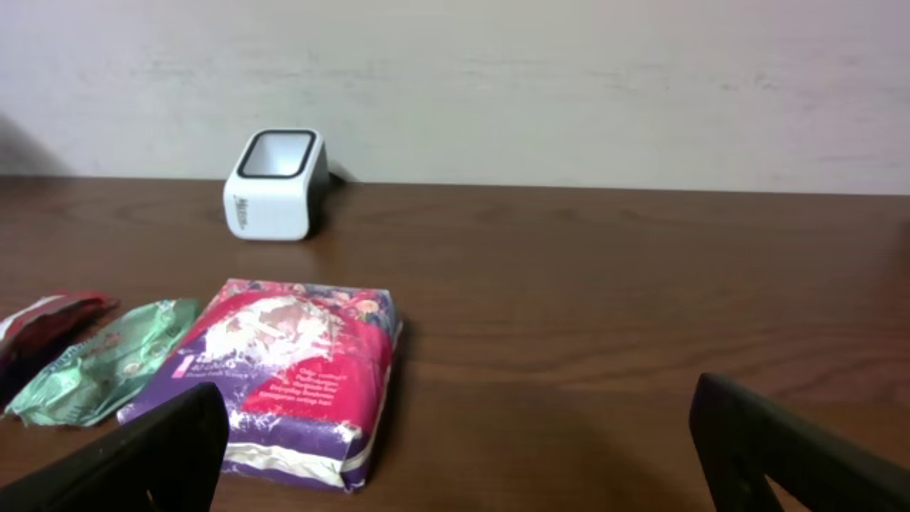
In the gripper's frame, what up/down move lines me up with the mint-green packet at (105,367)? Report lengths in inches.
4.5 down

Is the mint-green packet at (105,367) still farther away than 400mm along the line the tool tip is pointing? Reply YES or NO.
NO

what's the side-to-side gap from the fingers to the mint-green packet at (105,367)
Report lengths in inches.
8.7 left

